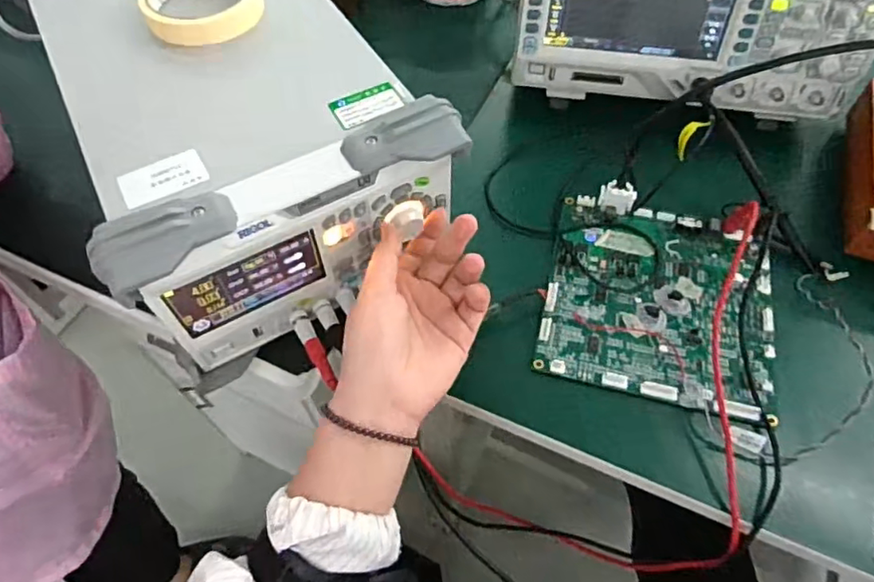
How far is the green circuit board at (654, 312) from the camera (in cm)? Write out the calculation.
Edge pixels: (540, 312), (774, 312)
Actual size ≈ 19.2 cm
Apparent size = 774 − 540 = 234 px
Focal length ≈ 580 px
Depth = focal length × actual size / apparent size = 580 × 19.2 / 234 = 47.6 cm
